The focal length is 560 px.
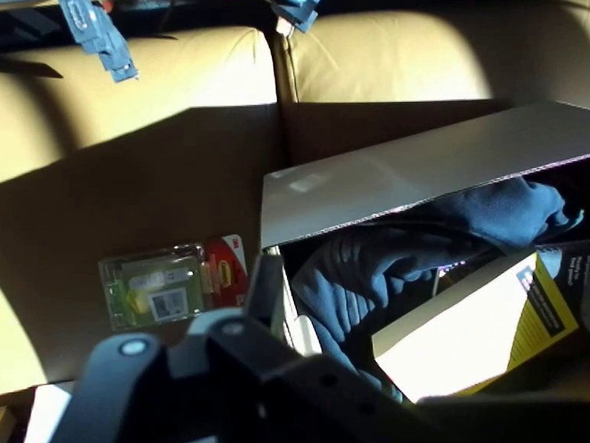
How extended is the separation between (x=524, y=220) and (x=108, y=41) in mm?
383

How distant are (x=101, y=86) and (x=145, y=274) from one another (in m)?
0.239

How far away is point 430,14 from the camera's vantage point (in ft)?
2.425

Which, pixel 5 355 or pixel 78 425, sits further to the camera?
pixel 5 355

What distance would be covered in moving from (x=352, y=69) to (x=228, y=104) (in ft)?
0.562

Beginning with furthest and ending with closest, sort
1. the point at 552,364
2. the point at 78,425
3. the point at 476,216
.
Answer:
the point at 552,364 > the point at 476,216 > the point at 78,425

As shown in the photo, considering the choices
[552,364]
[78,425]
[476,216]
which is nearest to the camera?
[78,425]

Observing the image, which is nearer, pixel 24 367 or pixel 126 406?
pixel 126 406

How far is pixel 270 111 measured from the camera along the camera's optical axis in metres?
0.744

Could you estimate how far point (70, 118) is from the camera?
27.83 inches

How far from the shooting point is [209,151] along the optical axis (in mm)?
730

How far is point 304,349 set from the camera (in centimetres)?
54.0

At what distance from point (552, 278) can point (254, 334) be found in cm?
60.9

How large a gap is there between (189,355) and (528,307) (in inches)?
23.62

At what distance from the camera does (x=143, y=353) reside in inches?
4.23

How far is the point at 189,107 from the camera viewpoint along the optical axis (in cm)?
72.3

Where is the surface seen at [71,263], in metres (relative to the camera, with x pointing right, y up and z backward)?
(-0.280, -0.053, -0.724)

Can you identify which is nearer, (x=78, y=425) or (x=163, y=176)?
(x=78, y=425)

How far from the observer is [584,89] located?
0.699 m

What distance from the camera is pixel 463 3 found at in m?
0.736

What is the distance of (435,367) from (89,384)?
58.6 cm

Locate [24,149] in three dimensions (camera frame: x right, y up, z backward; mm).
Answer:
(-326, 88, -704)

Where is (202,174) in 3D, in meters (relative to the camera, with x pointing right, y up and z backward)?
(-0.119, 0.060, -0.731)
